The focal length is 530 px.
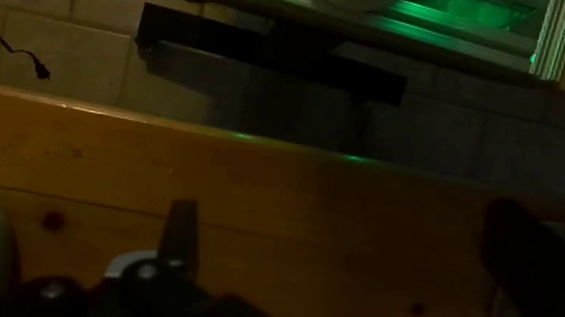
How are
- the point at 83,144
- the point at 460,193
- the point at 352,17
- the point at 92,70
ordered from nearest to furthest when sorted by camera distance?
the point at 83,144
the point at 460,193
the point at 352,17
the point at 92,70

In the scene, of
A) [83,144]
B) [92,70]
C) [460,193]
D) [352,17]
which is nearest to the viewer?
[83,144]

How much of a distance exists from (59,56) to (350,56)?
760mm

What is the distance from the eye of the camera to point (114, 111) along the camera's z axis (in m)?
0.462

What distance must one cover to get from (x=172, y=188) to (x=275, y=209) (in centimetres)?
9.4

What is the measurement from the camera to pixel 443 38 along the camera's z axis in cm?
58.2

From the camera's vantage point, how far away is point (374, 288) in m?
0.496

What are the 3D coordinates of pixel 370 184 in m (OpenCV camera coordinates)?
(0.078, 0.024, 0.488)

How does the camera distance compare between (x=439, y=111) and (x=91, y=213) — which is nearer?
(x=91, y=213)

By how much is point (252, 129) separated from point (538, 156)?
29.96 inches

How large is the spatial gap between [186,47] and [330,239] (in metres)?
0.997

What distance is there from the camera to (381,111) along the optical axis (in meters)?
1.416

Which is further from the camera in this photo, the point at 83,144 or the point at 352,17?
the point at 352,17

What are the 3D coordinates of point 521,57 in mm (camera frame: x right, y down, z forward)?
(257, -110, 596)

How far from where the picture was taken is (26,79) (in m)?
1.351

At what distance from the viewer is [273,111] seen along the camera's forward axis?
140.0 cm

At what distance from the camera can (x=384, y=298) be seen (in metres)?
0.498

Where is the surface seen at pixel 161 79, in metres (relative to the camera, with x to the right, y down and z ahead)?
(-0.320, -0.208, 1.380)

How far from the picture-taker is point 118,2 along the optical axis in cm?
136.4

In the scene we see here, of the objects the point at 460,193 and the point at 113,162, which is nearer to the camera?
the point at 113,162

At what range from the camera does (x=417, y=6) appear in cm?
57.8

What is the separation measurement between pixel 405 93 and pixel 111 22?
79.4 cm

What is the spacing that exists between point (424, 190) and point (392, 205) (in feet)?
0.106
